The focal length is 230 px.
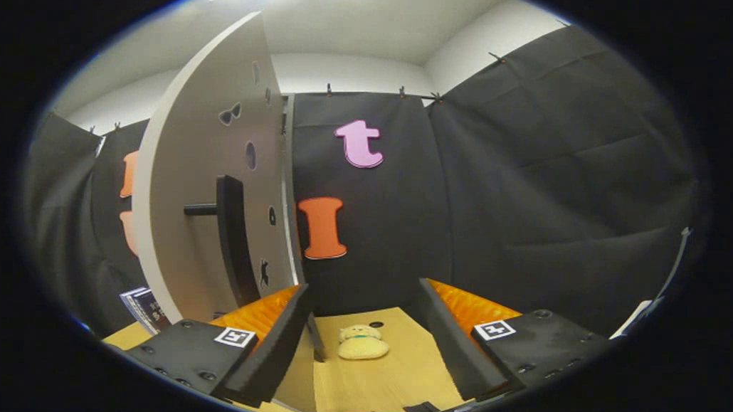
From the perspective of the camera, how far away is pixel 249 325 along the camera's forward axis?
0.082 m

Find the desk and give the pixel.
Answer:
(397, 376)

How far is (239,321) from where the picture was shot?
0.083m

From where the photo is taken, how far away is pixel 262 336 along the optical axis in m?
0.075

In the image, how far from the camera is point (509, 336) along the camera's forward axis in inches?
2.42

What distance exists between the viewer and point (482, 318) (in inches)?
3.39

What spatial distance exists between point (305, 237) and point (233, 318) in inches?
31.48

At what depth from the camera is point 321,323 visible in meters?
0.744

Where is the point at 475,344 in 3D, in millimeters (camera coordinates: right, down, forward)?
(42, 61, 67)

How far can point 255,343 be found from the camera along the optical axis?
0.223 ft

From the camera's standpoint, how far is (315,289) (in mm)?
856

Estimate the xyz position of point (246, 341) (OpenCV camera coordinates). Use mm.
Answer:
(-44, 58, 64)
